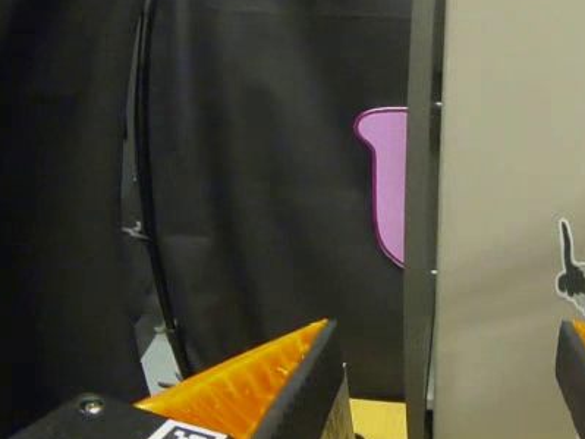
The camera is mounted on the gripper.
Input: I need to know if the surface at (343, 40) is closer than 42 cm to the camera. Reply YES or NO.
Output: NO
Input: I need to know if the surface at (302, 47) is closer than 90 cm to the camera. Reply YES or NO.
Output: YES
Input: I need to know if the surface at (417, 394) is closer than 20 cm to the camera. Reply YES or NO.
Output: NO
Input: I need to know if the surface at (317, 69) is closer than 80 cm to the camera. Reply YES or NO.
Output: YES
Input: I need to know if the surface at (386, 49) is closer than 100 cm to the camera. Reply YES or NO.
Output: YES
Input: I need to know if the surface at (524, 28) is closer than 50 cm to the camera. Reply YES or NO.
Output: YES
